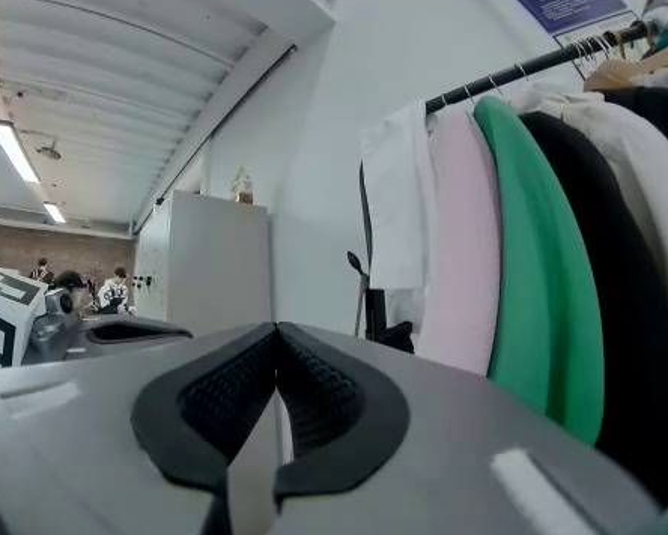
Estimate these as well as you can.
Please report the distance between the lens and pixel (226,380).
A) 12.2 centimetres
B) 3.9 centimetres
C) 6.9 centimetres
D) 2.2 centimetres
C
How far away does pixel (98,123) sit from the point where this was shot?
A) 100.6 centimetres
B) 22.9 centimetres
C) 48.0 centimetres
A
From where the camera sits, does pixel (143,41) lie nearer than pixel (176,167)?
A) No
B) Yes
B
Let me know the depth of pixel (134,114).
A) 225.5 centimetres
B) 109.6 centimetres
B
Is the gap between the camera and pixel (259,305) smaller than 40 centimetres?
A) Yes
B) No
B
